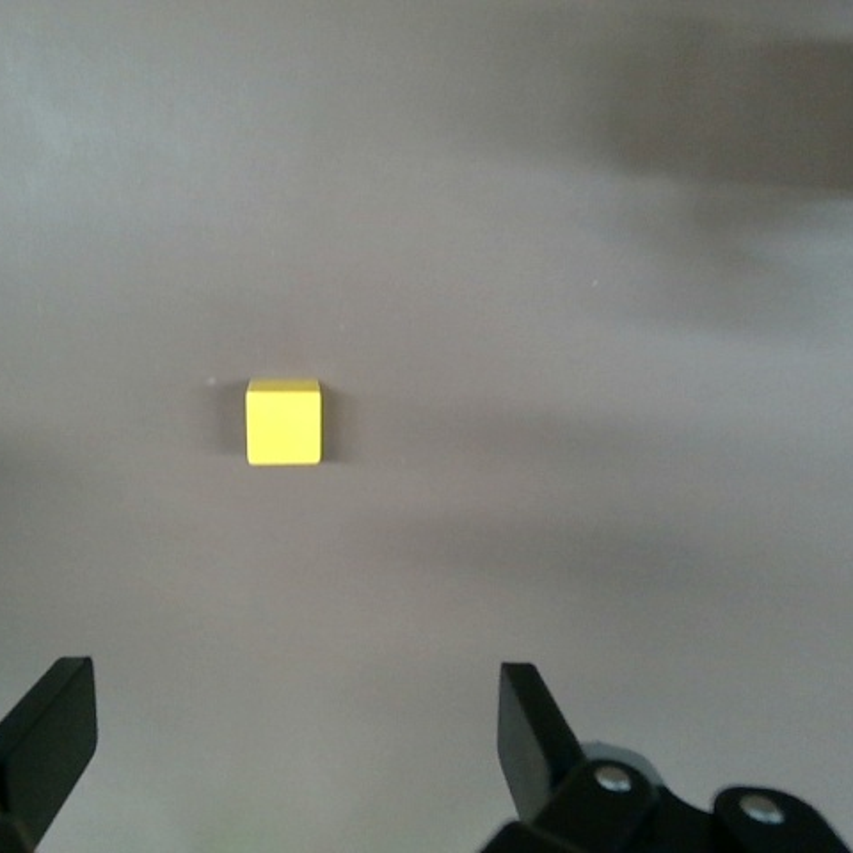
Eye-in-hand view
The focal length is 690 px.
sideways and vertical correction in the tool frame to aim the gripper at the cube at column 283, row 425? Left by 30 mm and up by 27 mm
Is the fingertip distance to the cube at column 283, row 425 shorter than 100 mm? No
